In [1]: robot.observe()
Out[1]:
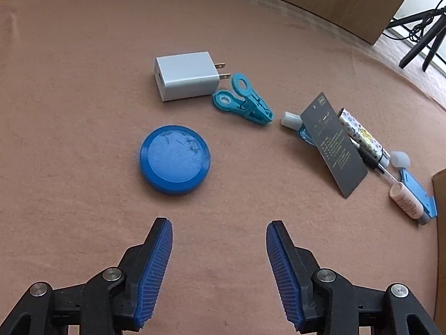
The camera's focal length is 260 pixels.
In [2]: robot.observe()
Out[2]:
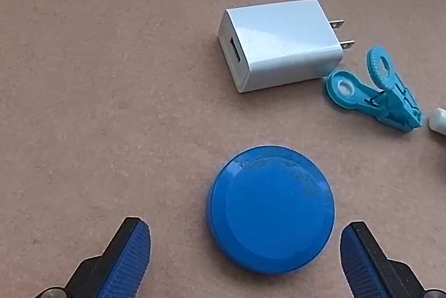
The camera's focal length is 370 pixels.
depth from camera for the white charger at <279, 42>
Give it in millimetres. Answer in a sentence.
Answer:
The camera sees the white charger at <279, 42> at a depth of 151 mm.
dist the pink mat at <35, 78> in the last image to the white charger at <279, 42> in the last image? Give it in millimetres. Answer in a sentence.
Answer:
The white charger at <279, 42> in the last image lies at a distance from the pink mat at <35, 78> in the last image of about 109 mm.
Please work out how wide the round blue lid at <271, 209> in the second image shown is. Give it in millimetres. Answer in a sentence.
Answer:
The real-world width of the round blue lid at <271, 209> in the second image shown is close to 49 mm.
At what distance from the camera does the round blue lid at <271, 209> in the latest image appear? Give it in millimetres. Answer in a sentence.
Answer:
The distance between the lens and the round blue lid at <271, 209> in the latest image is 133 mm.
